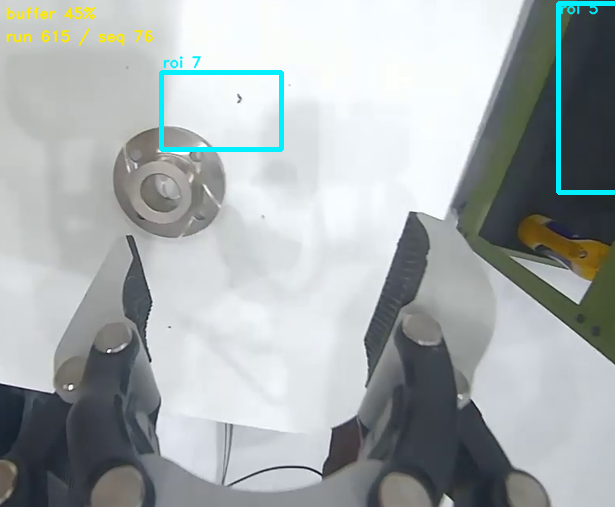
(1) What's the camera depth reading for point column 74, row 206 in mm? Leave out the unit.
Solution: 188
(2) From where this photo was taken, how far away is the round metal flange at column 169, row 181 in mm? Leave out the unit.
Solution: 169
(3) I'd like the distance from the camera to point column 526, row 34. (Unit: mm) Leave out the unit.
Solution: 754
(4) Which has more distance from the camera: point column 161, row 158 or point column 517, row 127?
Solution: point column 517, row 127
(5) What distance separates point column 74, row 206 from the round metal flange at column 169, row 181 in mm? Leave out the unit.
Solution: 64
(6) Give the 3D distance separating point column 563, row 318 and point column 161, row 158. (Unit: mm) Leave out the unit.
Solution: 532
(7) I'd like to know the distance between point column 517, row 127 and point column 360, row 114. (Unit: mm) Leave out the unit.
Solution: 645
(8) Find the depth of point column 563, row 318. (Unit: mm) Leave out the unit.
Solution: 503
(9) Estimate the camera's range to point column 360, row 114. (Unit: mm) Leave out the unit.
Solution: 183
